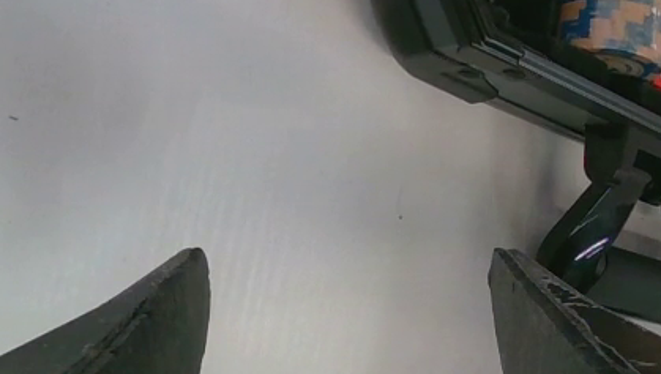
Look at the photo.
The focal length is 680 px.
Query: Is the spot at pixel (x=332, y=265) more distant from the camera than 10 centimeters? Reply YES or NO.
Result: YES
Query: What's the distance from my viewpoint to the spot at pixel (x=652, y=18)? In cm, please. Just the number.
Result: 20.8
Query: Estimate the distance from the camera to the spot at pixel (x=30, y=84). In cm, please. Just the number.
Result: 16.2
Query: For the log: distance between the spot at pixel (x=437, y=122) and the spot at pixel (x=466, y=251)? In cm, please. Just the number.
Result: 4.6
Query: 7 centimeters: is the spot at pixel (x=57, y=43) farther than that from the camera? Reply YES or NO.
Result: YES
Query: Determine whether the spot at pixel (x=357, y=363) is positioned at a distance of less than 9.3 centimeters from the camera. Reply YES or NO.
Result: NO
